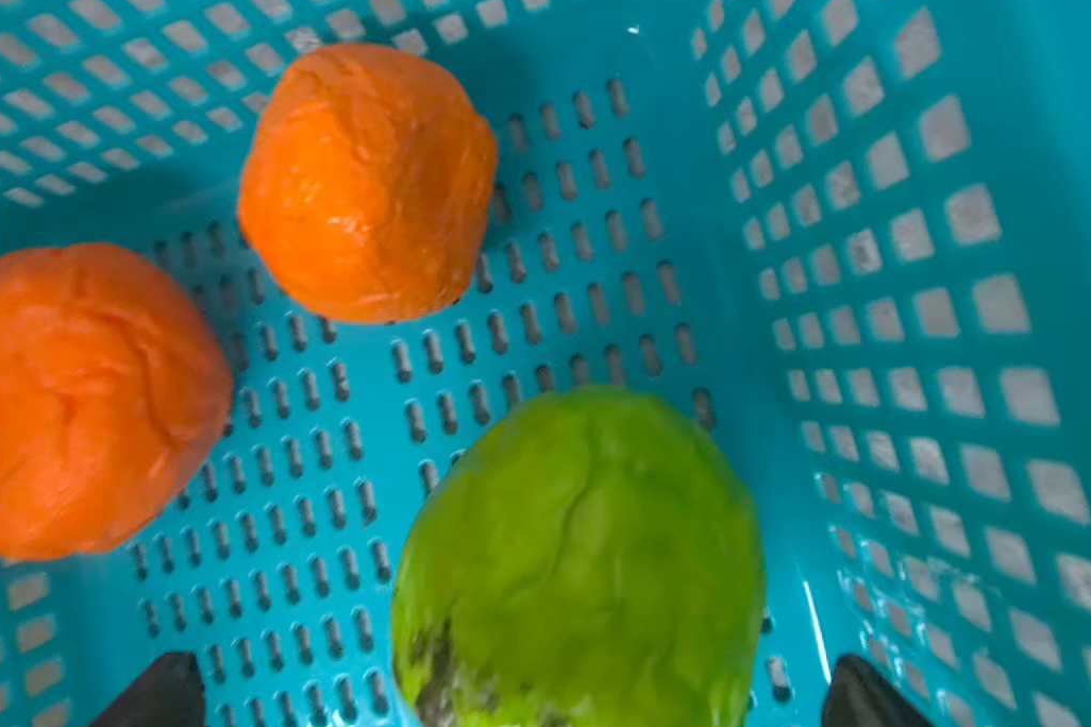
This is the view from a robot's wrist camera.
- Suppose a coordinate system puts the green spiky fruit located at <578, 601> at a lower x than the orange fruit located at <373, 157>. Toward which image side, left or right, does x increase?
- Left.
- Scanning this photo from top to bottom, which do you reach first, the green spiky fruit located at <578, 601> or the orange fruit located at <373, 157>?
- The orange fruit.
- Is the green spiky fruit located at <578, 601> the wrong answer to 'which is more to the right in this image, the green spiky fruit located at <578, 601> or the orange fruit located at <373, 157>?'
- No.
